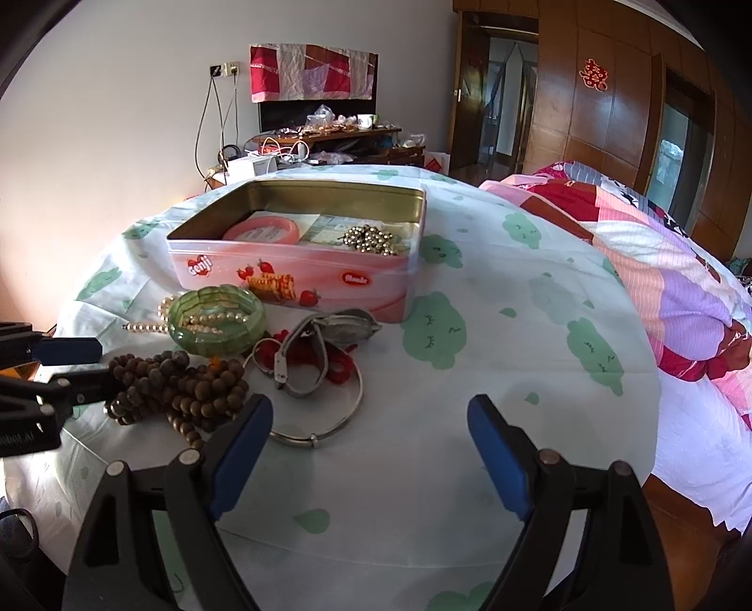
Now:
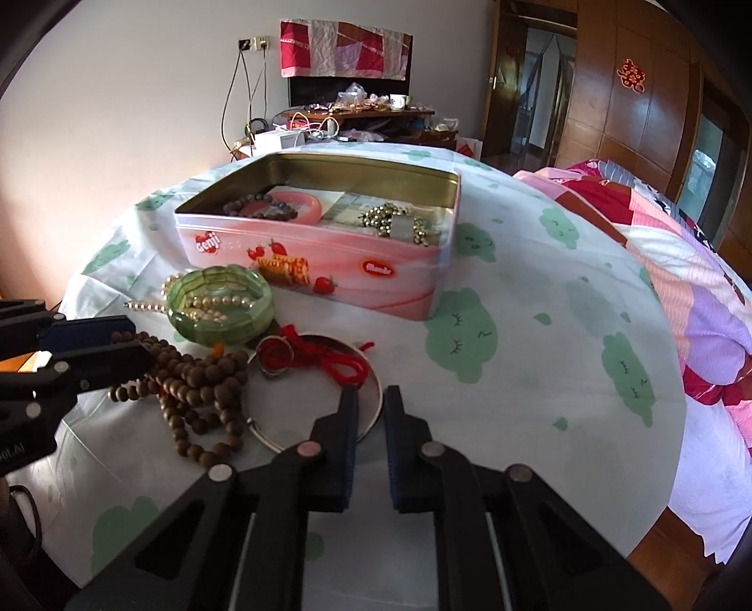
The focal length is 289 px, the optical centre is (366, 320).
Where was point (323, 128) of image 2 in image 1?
[294, 152]
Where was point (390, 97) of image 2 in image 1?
[358, 118]
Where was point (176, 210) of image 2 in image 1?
[168, 237]
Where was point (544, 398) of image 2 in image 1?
[513, 379]
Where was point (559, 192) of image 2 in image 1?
[524, 198]
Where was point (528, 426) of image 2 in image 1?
[501, 403]
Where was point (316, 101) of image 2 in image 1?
[285, 125]
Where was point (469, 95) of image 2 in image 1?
[435, 109]
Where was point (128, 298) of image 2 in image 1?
[125, 320]
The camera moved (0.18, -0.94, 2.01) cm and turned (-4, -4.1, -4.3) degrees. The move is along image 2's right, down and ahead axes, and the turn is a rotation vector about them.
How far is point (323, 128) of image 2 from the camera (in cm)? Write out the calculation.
Match in image 1: (294, 152)
Lens distortion: too large to triangulate
Depth ~ 116.1 cm
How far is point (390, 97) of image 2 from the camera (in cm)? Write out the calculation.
Match in image 1: (358, 118)
Lens distortion: too large to triangulate
Depth ~ 126.4 cm
